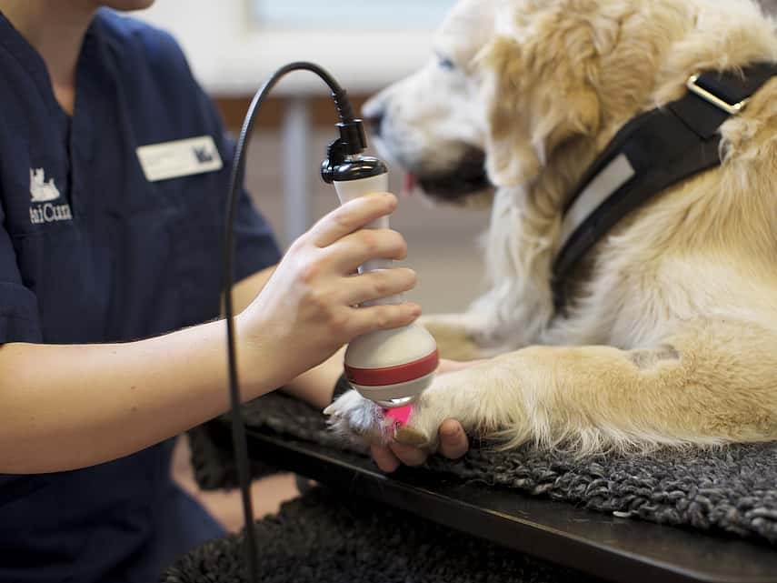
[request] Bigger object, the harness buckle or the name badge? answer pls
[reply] The name badge.
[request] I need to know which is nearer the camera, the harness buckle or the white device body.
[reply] The white device body.
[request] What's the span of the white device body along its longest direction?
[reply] 15.6 cm.
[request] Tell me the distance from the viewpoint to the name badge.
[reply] 116.9 cm.
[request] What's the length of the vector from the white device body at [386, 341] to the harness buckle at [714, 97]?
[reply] 41.0 cm.
